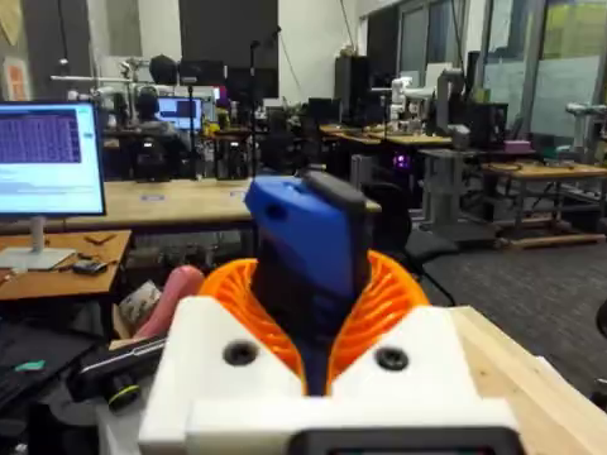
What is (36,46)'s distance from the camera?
3676mm

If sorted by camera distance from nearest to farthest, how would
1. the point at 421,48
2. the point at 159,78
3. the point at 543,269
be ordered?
the point at 543,269 < the point at 159,78 < the point at 421,48

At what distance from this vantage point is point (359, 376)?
110mm

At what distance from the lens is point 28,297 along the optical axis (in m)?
1.35

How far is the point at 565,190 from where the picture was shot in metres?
4.63

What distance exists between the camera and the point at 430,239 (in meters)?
2.90

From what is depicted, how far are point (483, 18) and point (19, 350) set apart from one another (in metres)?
6.48

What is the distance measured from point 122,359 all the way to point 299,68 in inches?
266.70

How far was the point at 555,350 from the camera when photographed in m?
2.46

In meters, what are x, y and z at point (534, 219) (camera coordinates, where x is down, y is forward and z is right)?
(-0.082, 4.568, 2.287)

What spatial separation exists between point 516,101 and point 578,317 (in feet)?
12.30

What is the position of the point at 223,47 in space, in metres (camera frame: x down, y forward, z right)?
(-2.345, 5.983, -1.043)

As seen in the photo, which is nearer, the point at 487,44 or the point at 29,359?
the point at 29,359

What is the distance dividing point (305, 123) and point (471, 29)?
99.47 inches

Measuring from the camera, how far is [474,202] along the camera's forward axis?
4.70 meters

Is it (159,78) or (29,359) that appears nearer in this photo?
(29,359)

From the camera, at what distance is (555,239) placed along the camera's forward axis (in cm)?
413.4

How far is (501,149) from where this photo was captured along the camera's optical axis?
446.7cm

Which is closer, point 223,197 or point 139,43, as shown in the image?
point 223,197

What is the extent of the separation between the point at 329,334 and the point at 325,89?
693.5cm

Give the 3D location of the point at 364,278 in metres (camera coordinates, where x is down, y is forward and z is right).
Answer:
(0.016, 0.145, 0.019)

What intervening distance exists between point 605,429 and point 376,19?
6.98 meters

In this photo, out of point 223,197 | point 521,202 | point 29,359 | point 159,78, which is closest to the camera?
point 29,359
